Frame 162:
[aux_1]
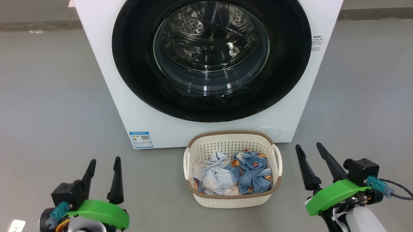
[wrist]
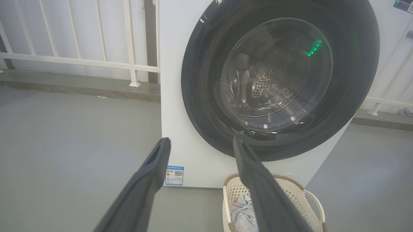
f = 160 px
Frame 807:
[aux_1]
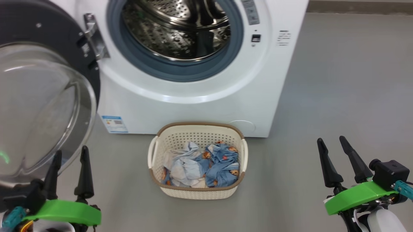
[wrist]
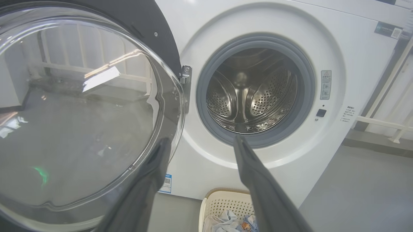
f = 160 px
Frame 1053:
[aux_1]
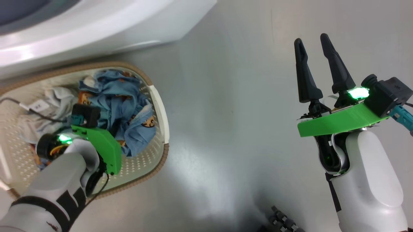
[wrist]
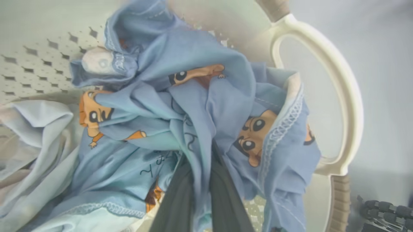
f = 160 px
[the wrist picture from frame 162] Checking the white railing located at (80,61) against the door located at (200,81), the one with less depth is the door.
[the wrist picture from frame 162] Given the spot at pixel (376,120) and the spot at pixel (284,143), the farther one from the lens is the spot at pixel (376,120).
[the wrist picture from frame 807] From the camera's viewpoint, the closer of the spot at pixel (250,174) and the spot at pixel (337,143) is the spot at pixel (250,174).
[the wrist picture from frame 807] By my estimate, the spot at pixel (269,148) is 510 millimetres from the camera.
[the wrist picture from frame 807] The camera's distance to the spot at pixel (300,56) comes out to 382 millimetres.
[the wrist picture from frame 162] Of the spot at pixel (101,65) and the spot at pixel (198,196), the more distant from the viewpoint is the spot at pixel (101,65).
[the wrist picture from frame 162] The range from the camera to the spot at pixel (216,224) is 518 millimetres.
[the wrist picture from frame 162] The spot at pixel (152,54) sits 1086 millimetres from the camera.
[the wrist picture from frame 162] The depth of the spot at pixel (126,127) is 918 millimetres.
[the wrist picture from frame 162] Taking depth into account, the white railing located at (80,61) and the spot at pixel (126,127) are 609 millimetres apart.
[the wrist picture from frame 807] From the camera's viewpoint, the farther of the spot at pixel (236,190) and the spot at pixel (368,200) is the spot at pixel (368,200).
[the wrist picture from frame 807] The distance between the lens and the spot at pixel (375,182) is 866 millimetres.
